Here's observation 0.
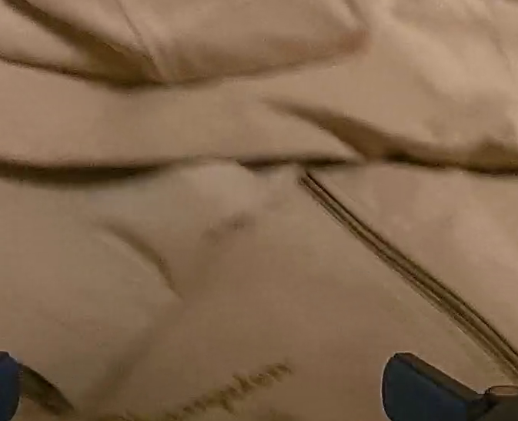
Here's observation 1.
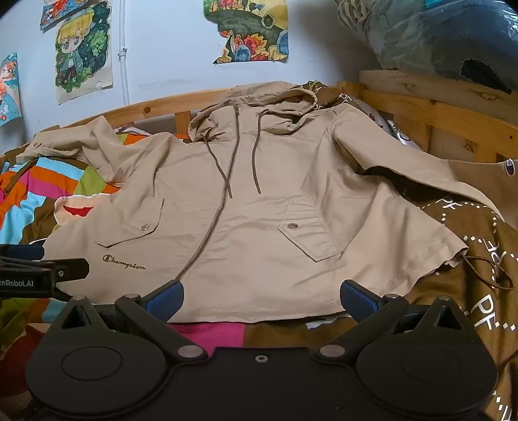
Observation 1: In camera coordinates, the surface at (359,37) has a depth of 0.457 metres.
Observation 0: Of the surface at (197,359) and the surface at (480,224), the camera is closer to the surface at (197,359).
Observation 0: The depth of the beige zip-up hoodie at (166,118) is 0.269 metres.
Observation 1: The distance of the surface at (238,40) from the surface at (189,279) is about 0.697 metres.
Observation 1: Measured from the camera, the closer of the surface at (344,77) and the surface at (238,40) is the surface at (238,40).
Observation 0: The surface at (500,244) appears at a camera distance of 0.240 metres.
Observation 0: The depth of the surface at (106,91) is 0.272 metres.
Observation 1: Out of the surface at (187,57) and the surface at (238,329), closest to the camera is the surface at (238,329).
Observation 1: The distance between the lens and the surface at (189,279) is 0.253 metres.
